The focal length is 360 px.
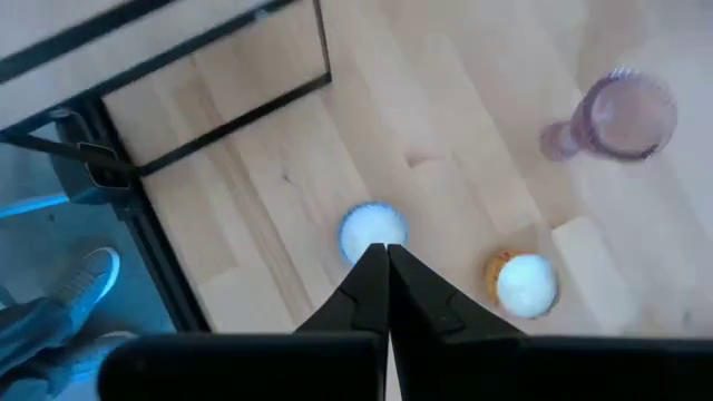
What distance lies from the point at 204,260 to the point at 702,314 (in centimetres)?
48.3

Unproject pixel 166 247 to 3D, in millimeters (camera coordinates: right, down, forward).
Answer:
(-179, 46, 344)

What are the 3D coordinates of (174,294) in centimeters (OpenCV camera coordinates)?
(-16.9, 8.9, 33.7)

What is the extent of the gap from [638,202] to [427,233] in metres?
0.213

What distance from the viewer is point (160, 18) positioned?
0.202m

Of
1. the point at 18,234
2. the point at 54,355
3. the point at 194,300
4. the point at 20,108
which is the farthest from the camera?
the point at 18,234

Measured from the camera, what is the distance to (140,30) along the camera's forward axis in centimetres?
20.1

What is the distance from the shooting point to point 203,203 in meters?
0.344

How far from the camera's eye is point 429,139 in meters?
0.351

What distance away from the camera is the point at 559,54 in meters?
0.359

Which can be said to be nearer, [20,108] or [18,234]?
[20,108]

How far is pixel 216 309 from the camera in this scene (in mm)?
340

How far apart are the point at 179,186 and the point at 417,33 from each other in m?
0.275

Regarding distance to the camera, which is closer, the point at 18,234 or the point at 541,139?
the point at 541,139

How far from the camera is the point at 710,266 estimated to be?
13.84 inches

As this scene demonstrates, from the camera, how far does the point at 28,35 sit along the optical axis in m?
0.200

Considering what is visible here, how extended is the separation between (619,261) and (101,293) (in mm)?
1299

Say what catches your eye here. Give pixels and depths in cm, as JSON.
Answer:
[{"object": "white holder", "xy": [373, 227], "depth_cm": 31.3}]
